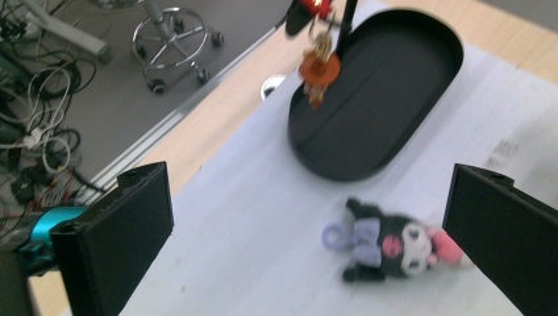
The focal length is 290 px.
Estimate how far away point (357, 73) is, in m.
0.425
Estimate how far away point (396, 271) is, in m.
0.282
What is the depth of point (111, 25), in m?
1.408
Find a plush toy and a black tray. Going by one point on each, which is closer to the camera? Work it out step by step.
Plush toy: at (400, 246), depth ≈ 28.1 cm
Black tray: at (402, 54), depth ≈ 43.3 cm
Depths: 28.1 < 43.3
Closer: plush toy
